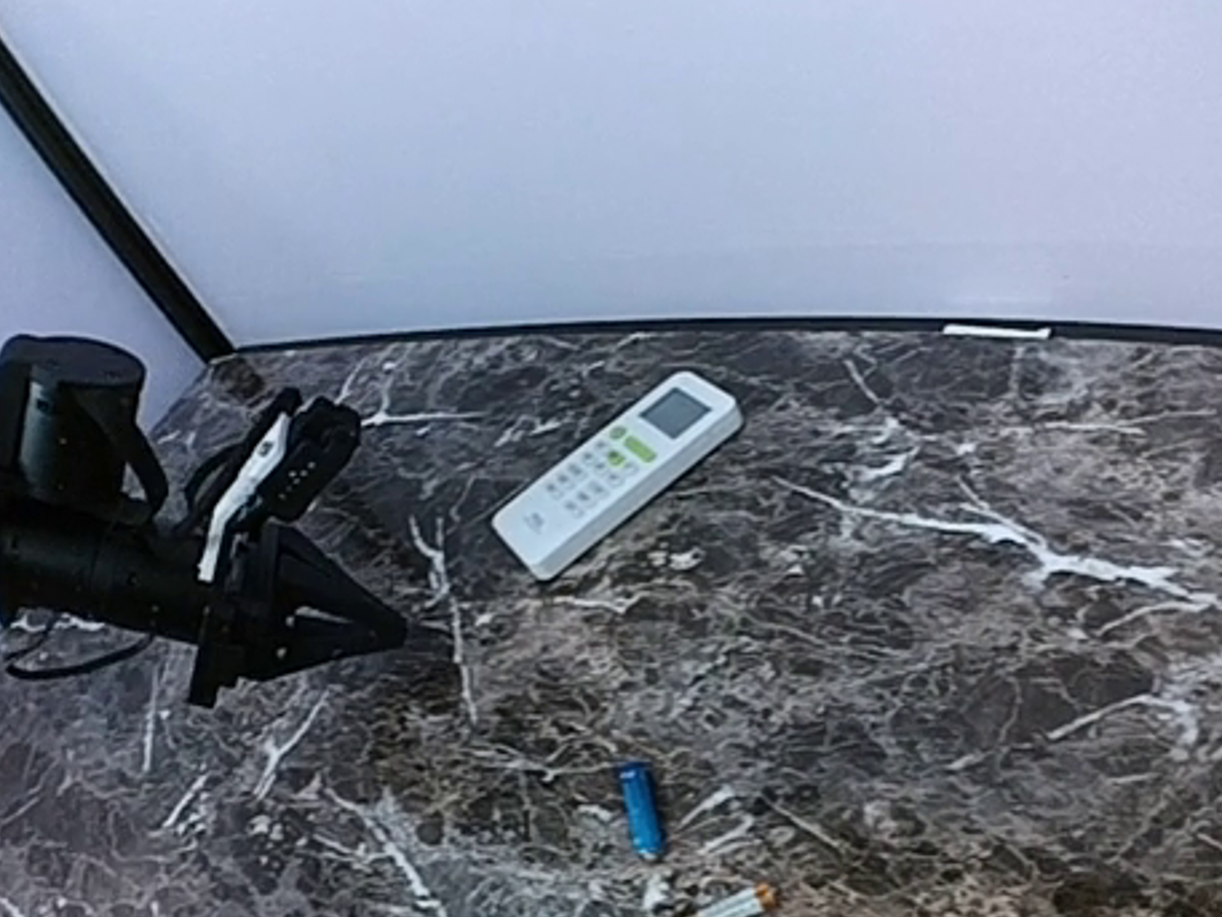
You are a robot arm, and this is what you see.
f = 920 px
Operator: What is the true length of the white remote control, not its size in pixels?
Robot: About 137 millimetres
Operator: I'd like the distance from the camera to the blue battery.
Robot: About 360 millimetres
